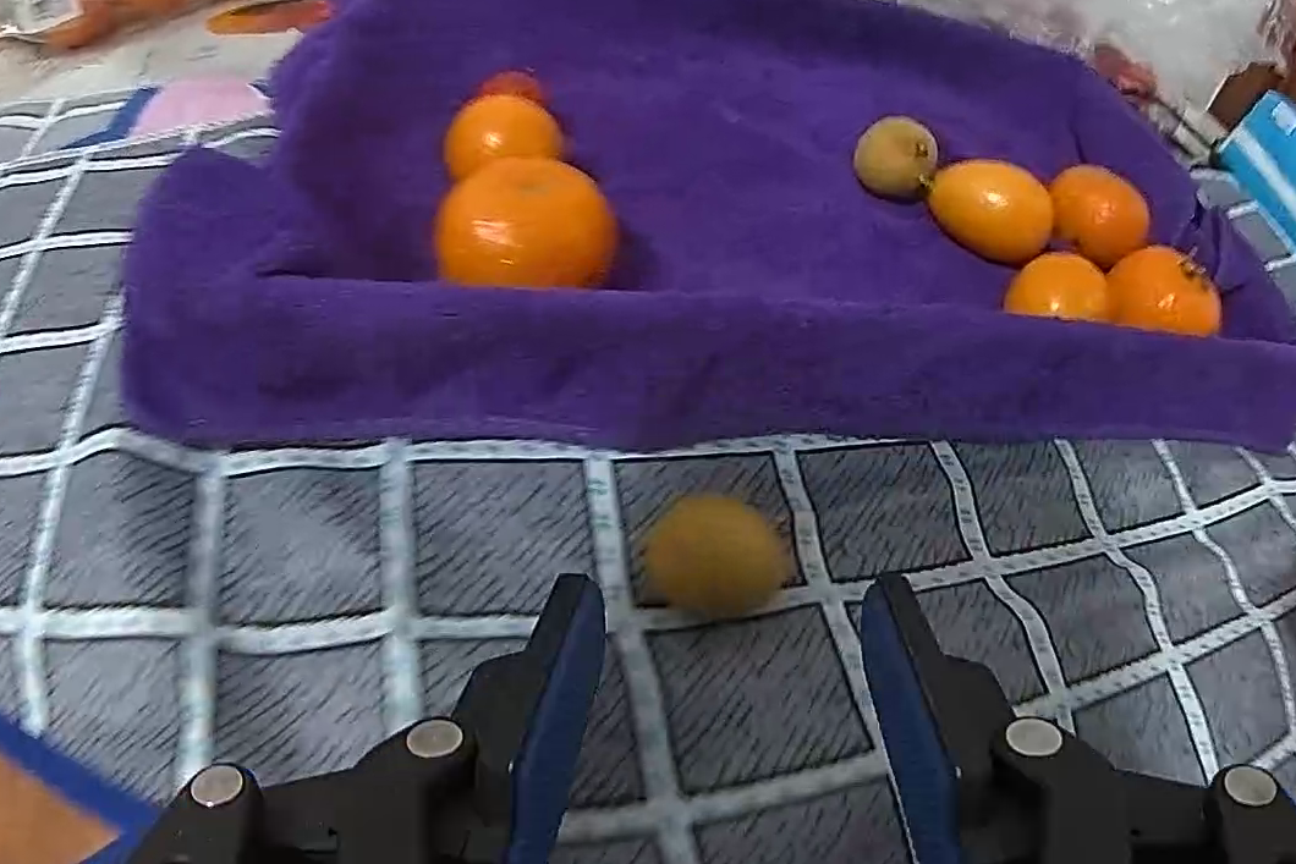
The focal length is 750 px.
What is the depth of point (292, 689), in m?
0.107
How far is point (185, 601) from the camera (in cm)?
10.7
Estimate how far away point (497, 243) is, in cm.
14.9
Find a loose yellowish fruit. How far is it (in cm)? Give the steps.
Position in the image: (715, 554)
Edge pixels: (635, 557), (791, 557)
Size in the image = 791 − 635 = 156 px
Actual size ≈ 2.9 cm
Depth = focal length × actual size ÷ size in the image = 750 × 2.9 ÷ 156 = 13.9 cm
